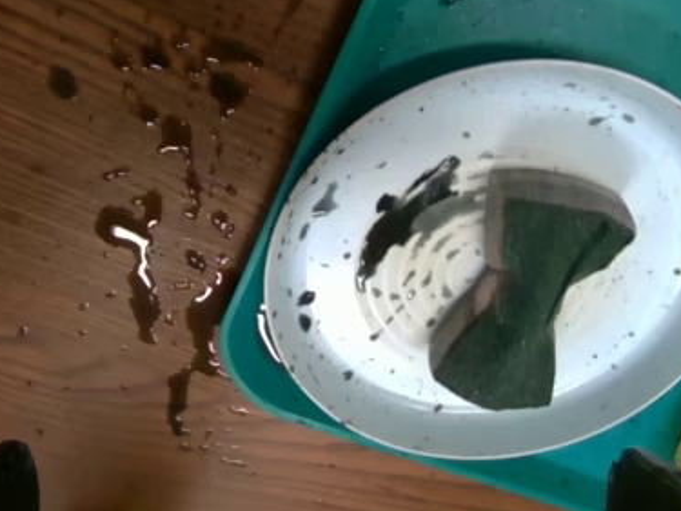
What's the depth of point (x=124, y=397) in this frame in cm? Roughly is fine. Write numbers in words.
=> twenty-nine centimetres
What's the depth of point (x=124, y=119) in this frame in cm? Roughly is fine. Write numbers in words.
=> twenty-two centimetres
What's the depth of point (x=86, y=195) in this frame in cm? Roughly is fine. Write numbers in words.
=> twenty-four centimetres
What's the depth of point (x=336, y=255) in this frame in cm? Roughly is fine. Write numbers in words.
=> twenty-five centimetres
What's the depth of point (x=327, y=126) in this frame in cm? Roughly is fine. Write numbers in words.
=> twenty-one centimetres
